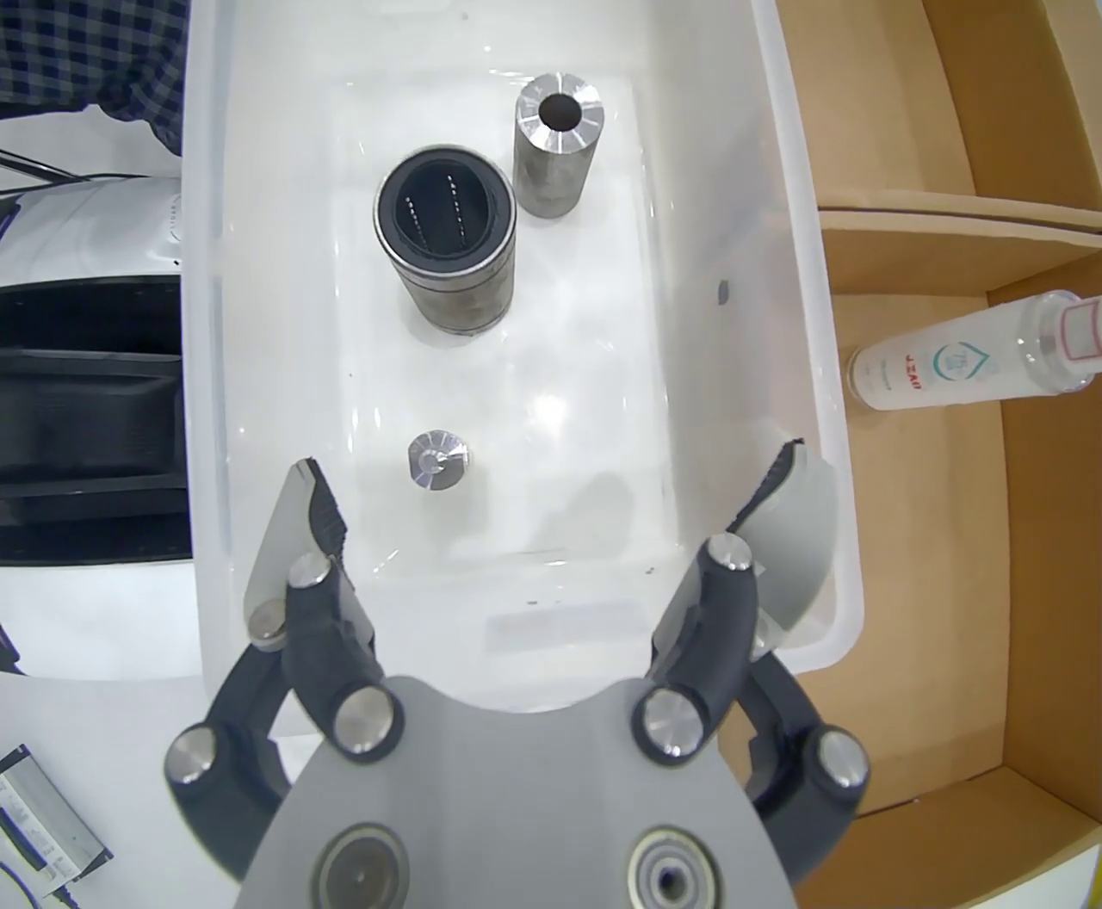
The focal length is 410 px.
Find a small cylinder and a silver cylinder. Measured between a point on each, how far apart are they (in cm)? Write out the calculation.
Small cylinder: pixel (560, 112), depth ~ 17.1 cm
Silver cylinder: pixel (445, 209), depth ~ 16.9 cm
Offset across the image ~ 6.6 cm
Depth offset = 17.1 - 16.9 = 0.2 cm
Straight-line distance = sqrt(offset across the image**2 + depth offset**2) = sqrt(6.6**2 + 0.2**2) = 6.6 cm
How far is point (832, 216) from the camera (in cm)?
15.7
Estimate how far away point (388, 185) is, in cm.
14.3
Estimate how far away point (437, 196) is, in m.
0.160
